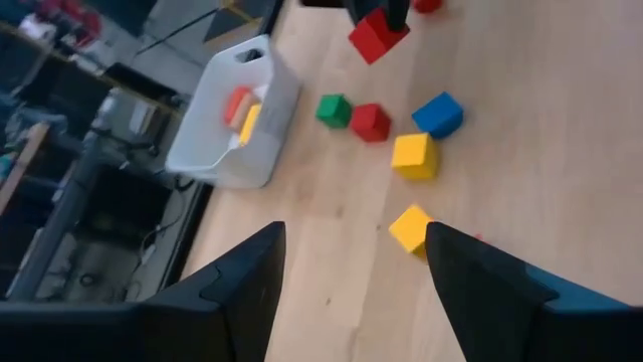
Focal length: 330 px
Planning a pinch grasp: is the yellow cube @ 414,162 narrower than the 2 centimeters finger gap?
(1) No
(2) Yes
1
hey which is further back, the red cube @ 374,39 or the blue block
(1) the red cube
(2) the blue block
2
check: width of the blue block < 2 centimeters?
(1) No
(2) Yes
1
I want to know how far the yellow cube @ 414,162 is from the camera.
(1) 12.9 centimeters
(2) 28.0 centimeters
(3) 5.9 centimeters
2
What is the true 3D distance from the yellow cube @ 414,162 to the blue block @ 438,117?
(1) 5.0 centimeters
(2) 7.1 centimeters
1
